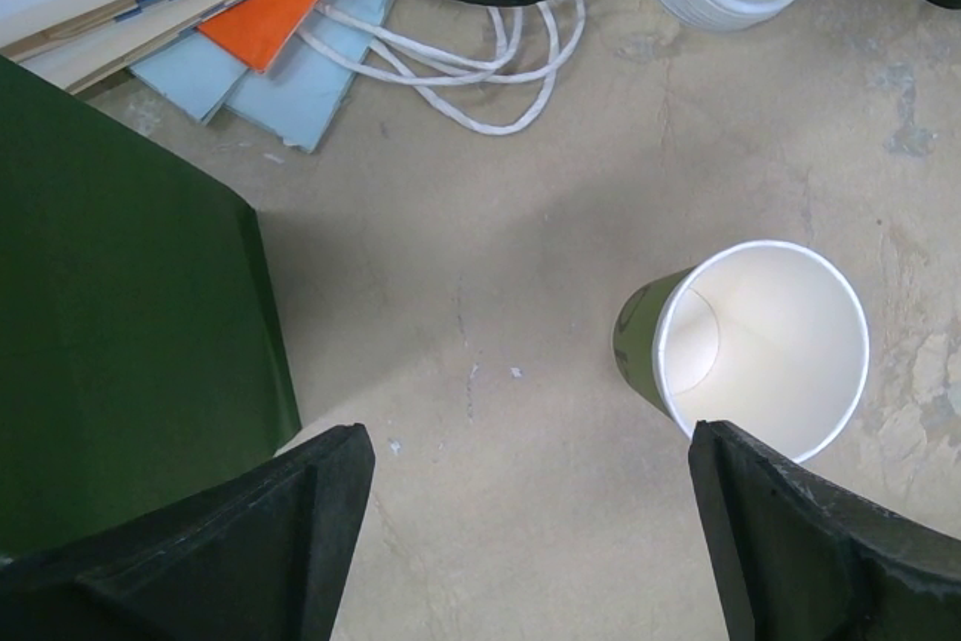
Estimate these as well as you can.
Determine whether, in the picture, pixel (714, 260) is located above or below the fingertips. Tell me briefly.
Pixel (714, 260) appears above the fingertips in the picture.
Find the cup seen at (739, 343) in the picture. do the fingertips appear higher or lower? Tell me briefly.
The fingertips are lower in the picture.
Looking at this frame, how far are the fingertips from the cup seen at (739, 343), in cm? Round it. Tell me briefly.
The Euclidean distance from the gripper fingertips to the cup seen at (739, 343) is 22 centimeters.
